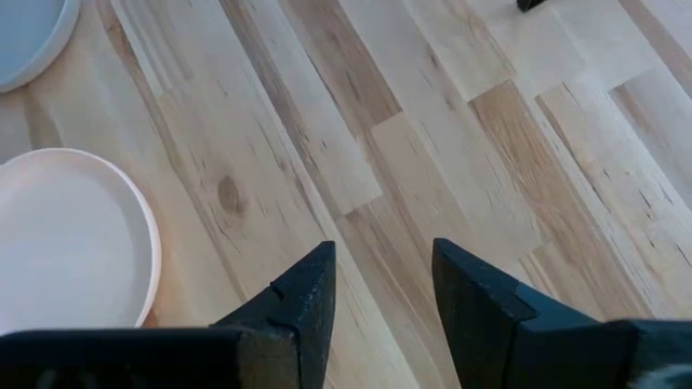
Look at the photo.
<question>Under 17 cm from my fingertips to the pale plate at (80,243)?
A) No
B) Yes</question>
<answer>A) No</answer>
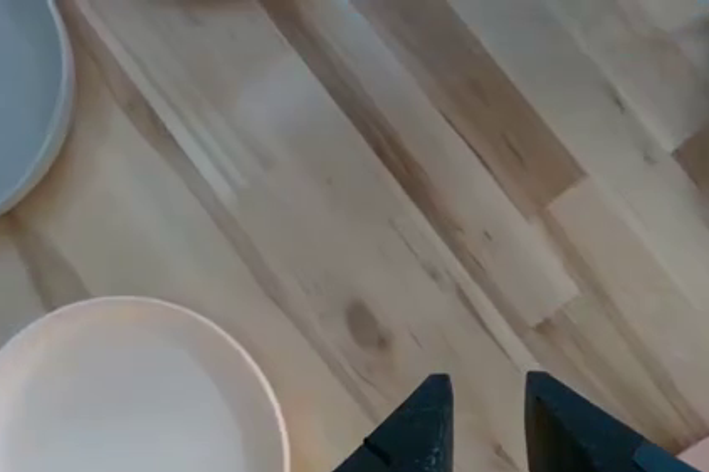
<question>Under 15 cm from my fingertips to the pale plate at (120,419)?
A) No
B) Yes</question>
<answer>A) No</answer>
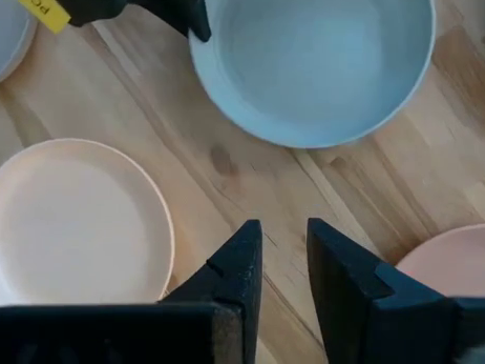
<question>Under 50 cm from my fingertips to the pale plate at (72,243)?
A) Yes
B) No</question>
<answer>A) Yes</answer>
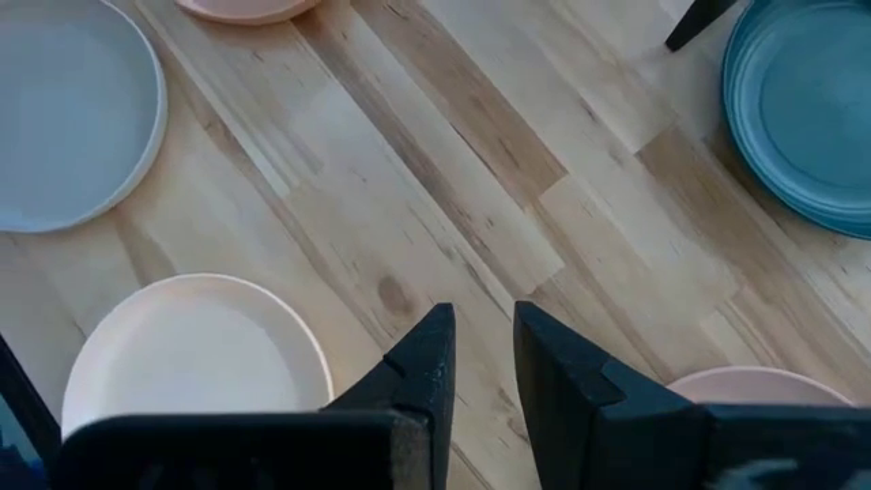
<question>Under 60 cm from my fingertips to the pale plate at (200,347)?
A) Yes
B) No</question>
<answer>A) Yes</answer>
